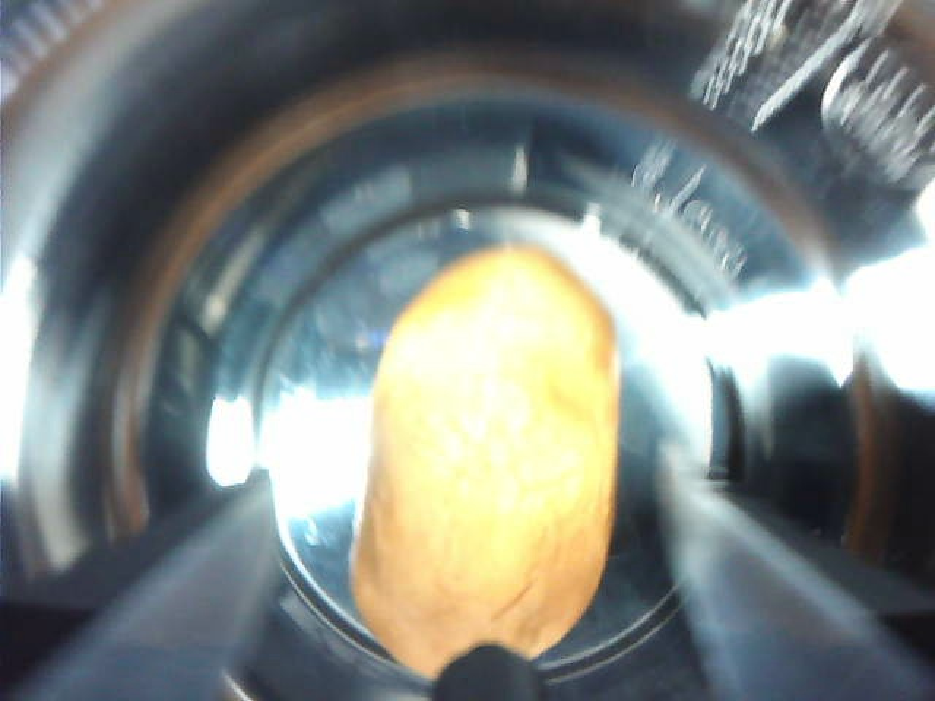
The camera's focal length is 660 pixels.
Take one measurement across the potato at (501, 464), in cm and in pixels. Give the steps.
Actual size ≈ 4.2 cm
Edges: (374, 448), (616, 479)
Size in the image = √((616 − 374)² + (479 − 448)²) = 244 px
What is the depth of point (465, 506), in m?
0.098
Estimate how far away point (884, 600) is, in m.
0.061
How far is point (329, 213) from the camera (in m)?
0.180
